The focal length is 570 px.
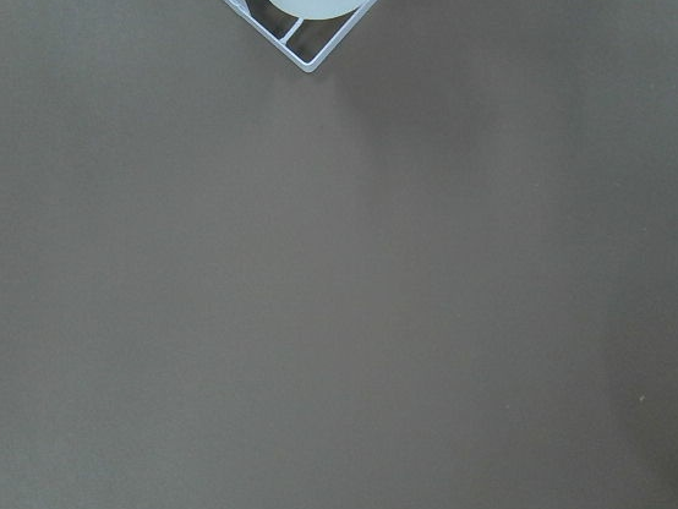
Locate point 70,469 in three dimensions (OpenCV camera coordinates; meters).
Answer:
(-0.183, 0.146, 0.386)

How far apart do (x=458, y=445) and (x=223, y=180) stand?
241mm

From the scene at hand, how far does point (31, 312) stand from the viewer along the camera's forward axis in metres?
0.39

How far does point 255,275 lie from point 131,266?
0.282 ft

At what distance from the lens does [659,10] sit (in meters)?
0.40

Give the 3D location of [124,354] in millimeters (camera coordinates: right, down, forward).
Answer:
(-147, 68, 390)

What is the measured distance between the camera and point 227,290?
0.39 meters

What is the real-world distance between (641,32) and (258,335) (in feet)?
1.11

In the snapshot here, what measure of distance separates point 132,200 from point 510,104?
0.27m

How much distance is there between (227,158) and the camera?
1.295 ft

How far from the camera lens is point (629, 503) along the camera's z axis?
38.1cm

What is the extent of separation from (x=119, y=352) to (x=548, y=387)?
292 millimetres

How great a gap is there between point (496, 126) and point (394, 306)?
143 millimetres

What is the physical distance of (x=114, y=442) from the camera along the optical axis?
1.270 ft

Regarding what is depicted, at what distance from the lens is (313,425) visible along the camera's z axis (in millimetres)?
386

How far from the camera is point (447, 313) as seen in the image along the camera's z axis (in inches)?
15.28

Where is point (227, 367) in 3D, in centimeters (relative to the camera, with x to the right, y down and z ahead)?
(-7.6, 7.7, 38.8)

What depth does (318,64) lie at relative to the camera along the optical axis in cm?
39.4
